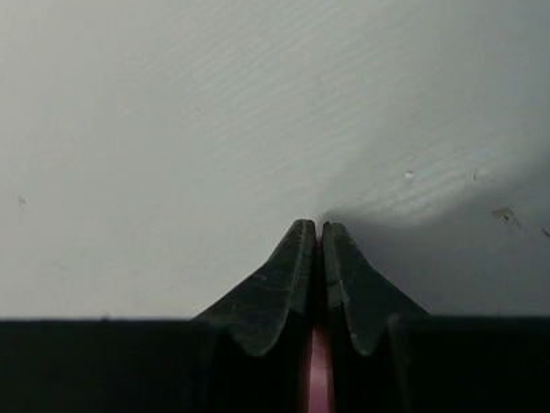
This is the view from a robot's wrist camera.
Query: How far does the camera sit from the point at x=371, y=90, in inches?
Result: Roughly 5.8 inches
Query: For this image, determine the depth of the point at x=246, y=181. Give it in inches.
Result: Roughly 6.6 inches
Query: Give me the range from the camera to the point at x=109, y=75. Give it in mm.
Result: Roughly 194 millimetres
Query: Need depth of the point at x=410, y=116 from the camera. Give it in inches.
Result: Roughly 5.6 inches
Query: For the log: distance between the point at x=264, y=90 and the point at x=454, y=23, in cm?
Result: Roughly 6.0 centimetres
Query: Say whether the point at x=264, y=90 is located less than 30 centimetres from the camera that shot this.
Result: Yes
